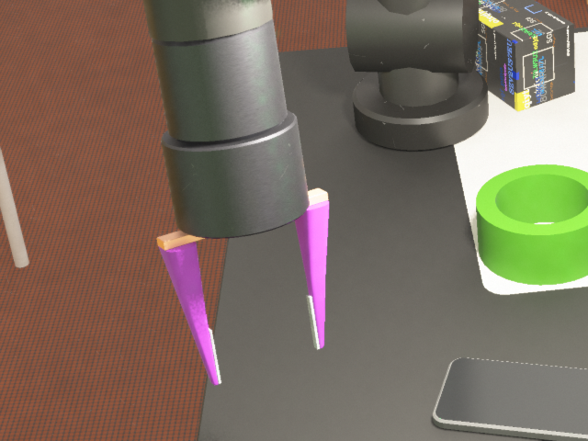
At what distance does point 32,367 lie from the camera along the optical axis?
9.035ft

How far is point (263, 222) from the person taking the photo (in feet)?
3.013

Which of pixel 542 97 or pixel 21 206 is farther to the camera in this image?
pixel 21 206

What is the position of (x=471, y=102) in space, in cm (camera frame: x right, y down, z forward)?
(16.4, -10.9, 142.0)

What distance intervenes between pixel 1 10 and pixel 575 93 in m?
2.877

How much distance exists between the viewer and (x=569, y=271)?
3.997ft

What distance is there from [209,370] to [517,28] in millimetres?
611

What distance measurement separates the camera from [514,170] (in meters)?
1.285

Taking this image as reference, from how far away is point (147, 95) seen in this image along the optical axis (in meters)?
3.606

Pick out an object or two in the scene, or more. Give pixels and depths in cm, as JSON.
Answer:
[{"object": "box", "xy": [525, 52], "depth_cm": 143.6}]

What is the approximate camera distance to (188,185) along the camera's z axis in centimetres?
91.8

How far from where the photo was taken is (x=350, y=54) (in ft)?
4.596

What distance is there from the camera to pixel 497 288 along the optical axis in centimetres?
122.9

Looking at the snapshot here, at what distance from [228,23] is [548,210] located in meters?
0.493

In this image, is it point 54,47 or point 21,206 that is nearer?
point 21,206

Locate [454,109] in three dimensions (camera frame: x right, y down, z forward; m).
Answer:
(0.147, -0.102, 1.411)

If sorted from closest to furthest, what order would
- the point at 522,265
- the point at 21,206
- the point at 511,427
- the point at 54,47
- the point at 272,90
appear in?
the point at 272,90, the point at 511,427, the point at 522,265, the point at 21,206, the point at 54,47

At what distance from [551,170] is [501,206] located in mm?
53
